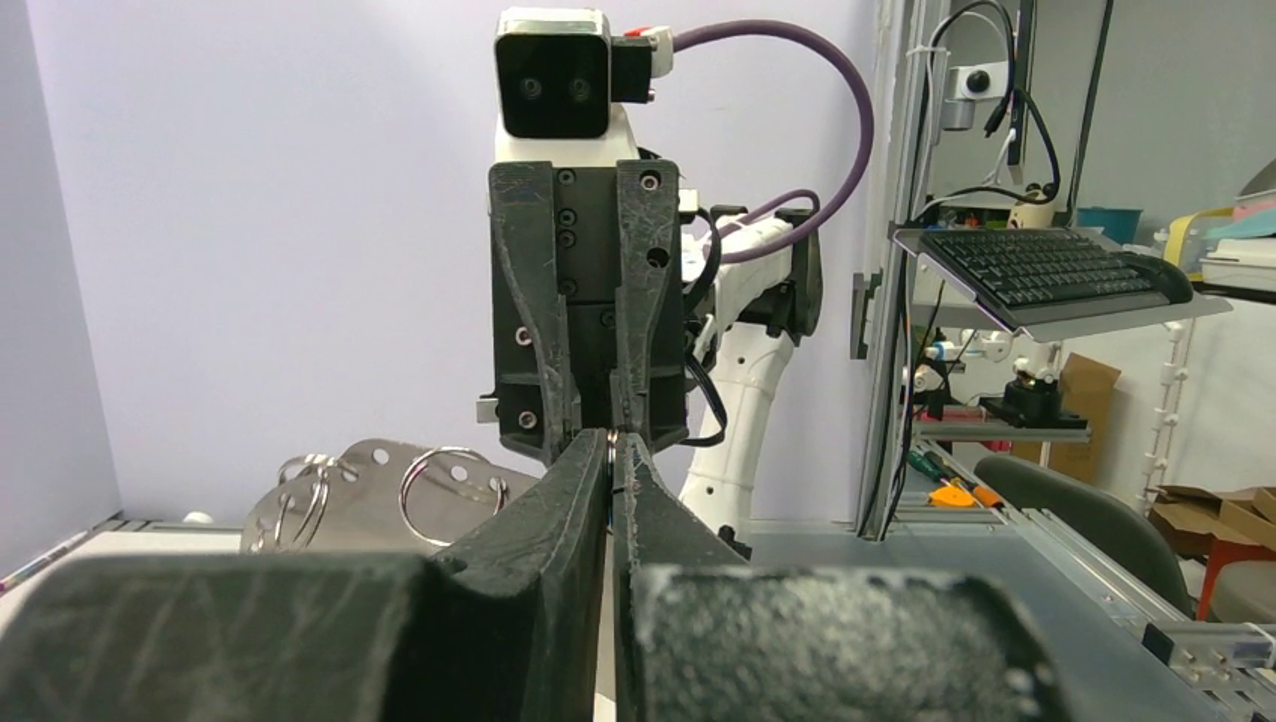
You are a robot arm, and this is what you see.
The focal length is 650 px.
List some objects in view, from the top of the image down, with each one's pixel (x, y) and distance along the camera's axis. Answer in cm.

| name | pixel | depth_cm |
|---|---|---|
| black computer mouse | [1165, 276] | 74.4 |
| black keyboard | [1025, 277] | 66.7 |
| cardboard box | [1264, 501] | 186.0 |
| cardboard box | [1190, 519] | 194.1 |
| gray chair | [1111, 525] | 96.9 |

